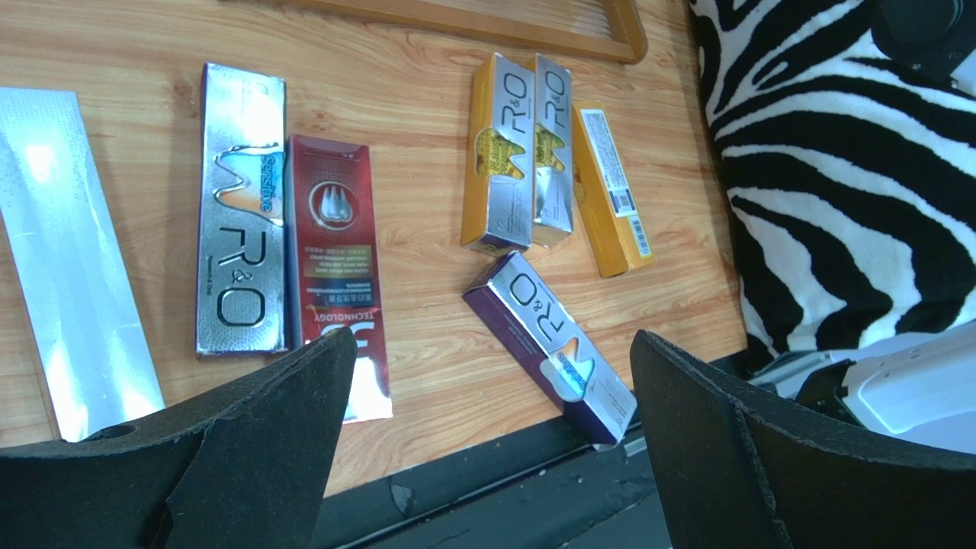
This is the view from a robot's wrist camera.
Quick check: is the end effector to the left of the red carton at x=333, y=268? Return a boolean. Answer: False
Toward which side edge of the image should the silver Sensitive carton at x=242, y=208 be moved to line up with the gripper? Answer: Right
From the camera's view, is the toothpaste carton at x=509, y=298 to the right of my hand? Return a boolean. Answer: True
Image-space vertical direction needed to move the silver Sensitive carton at x=242, y=208 onto the toothpaste carton at x=509, y=298: up or down? Answer: Down
